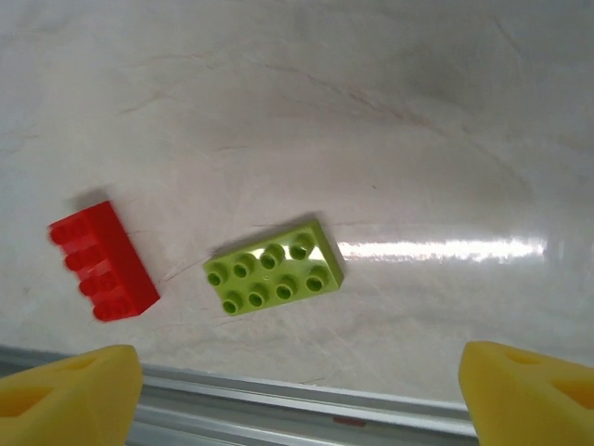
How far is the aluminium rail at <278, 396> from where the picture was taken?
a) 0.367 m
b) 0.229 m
b
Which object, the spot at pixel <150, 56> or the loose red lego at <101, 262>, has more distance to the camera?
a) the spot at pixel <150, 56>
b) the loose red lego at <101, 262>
b
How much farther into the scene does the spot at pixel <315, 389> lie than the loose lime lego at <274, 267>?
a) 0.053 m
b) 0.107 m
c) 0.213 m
a
